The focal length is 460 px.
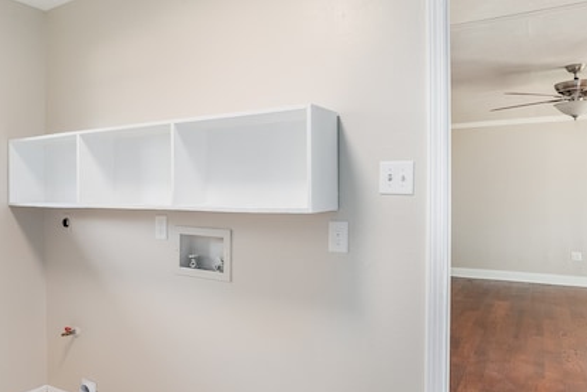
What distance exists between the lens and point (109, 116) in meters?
2.54

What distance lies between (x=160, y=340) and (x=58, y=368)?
94 cm

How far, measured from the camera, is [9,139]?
2.58 metres

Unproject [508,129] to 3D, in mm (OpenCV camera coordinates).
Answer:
(3231, -1023, 7475)

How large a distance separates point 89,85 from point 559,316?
5.41 metres

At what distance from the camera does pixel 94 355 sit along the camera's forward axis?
2.60 m

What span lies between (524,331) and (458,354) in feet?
3.88

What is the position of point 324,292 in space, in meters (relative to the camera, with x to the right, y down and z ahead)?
(0.12, 0.40, 1.96)

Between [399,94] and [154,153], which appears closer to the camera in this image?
[399,94]

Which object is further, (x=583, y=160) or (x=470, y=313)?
(x=583, y=160)

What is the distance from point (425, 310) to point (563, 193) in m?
6.38

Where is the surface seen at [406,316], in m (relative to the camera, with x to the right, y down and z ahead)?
(0.42, 0.45, 1.82)

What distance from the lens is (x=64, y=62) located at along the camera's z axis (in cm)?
272

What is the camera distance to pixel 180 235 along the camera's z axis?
231 centimetres

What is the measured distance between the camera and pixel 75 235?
2.66 meters

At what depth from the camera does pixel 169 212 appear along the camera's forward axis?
2.33 metres

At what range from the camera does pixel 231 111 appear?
7.11 ft

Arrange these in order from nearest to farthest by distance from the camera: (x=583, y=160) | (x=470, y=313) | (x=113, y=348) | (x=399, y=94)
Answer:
1. (x=399, y=94)
2. (x=113, y=348)
3. (x=470, y=313)
4. (x=583, y=160)

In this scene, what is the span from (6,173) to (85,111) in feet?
2.00

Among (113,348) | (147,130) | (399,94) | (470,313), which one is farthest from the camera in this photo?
(470,313)

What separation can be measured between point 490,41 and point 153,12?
271 centimetres

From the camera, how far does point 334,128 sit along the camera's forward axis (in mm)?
1895

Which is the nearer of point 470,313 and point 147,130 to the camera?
point 147,130
